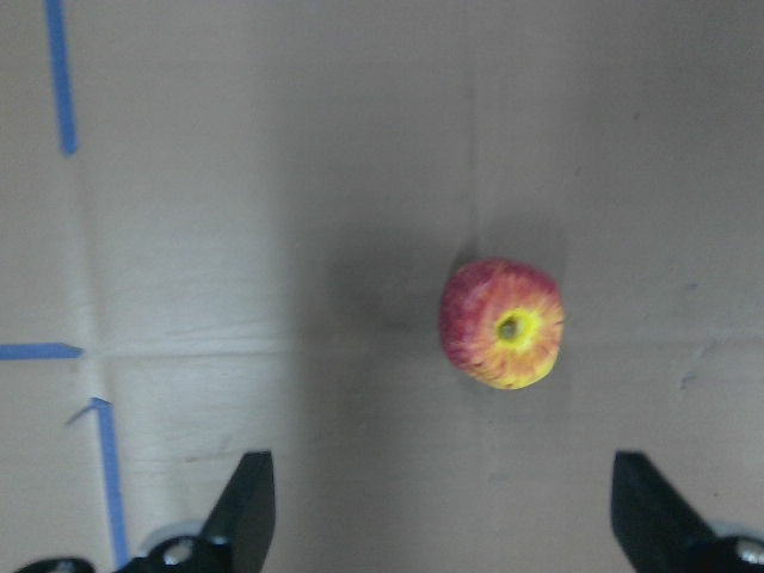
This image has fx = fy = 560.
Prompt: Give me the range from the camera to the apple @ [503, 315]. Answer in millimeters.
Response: From the lens, the apple @ [503, 315] is about 261mm away.

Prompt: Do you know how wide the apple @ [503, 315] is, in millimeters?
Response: The physical width of the apple @ [503, 315] comes out to 61mm.

